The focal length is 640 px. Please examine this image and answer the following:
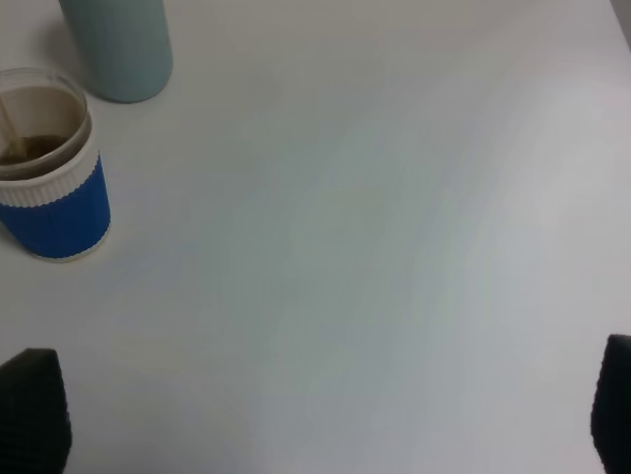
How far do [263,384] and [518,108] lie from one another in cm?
29.3

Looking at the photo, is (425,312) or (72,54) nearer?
(425,312)

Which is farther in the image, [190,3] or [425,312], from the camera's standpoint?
[190,3]

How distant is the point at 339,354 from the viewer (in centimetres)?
36.0

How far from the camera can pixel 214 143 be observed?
45.5 cm

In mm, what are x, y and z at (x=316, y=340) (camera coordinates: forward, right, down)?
(365, 0, 59)

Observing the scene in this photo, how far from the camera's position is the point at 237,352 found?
35.8cm

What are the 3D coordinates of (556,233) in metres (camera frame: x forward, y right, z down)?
(0.420, 0.156, -0.002)

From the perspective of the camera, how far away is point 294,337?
0.365m

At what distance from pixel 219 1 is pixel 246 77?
0.105 m

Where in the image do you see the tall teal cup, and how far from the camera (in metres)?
(114, 35), 0.409 metres

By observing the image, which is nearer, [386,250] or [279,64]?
[386,250]

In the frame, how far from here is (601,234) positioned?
0.421 meters

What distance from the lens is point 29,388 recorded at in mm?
103

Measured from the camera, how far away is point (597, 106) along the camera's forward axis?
49.9 cm

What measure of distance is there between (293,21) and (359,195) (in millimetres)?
198

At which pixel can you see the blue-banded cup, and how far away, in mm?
(45, 186), 315 mm

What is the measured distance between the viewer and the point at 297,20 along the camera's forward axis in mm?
550

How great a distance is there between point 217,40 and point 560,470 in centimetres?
39.8
